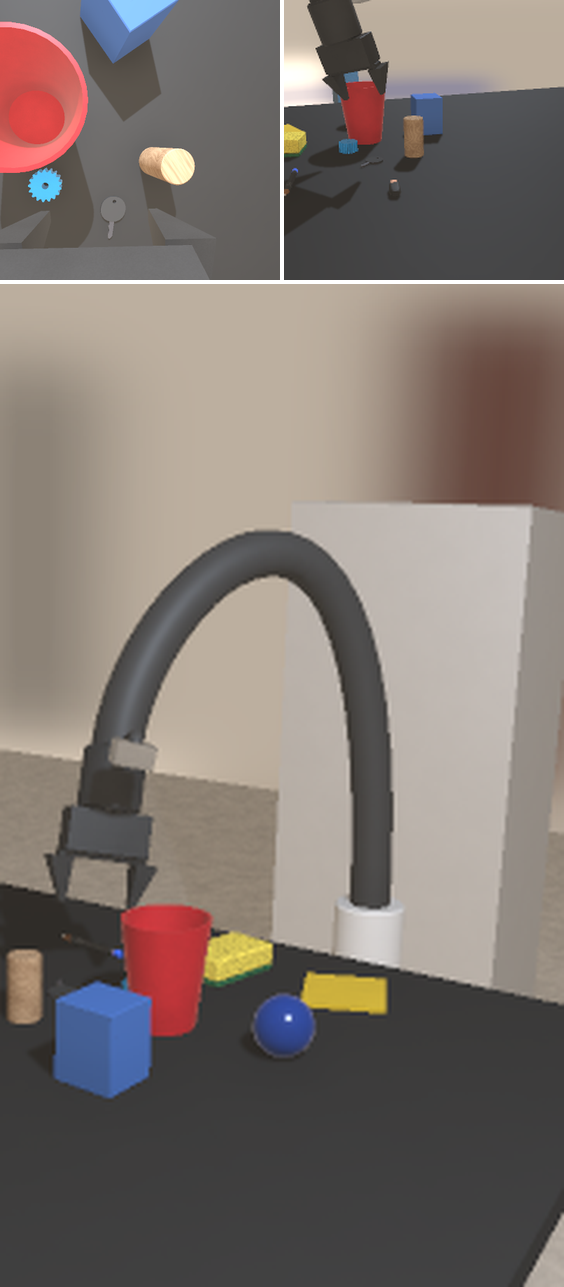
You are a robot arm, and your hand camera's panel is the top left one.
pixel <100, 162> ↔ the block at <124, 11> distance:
147 mm
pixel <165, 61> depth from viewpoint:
271 mm
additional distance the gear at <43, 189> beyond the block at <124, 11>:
30 mm
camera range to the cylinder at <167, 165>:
200 mm
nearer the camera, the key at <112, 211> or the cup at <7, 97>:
the cup
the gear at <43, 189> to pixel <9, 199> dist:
42 mm
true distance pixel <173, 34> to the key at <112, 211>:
217 mm
